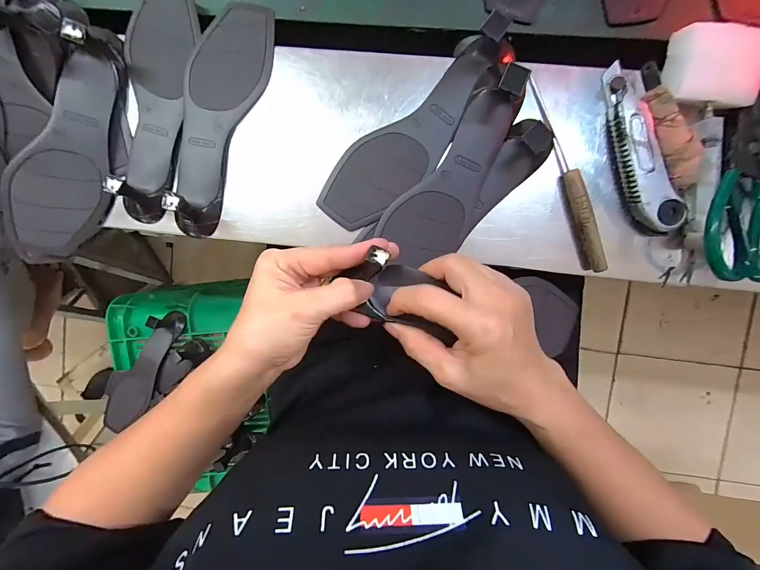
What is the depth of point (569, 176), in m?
0.311
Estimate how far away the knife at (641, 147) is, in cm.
31.6
